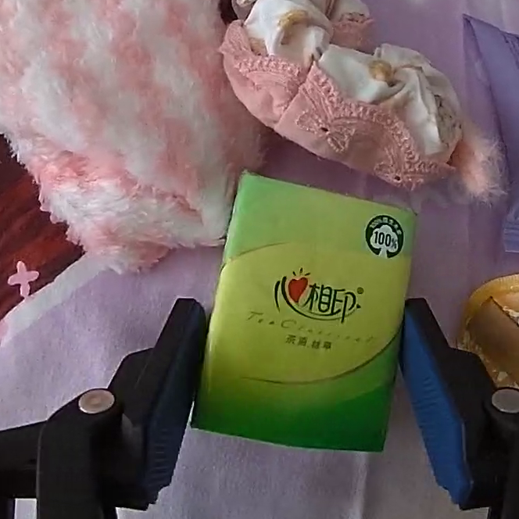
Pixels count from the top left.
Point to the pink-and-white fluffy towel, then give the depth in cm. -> (64, 64), 11.6 centimeters
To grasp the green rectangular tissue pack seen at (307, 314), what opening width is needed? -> 4.5 centimeters
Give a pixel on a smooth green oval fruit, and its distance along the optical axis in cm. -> not in the image
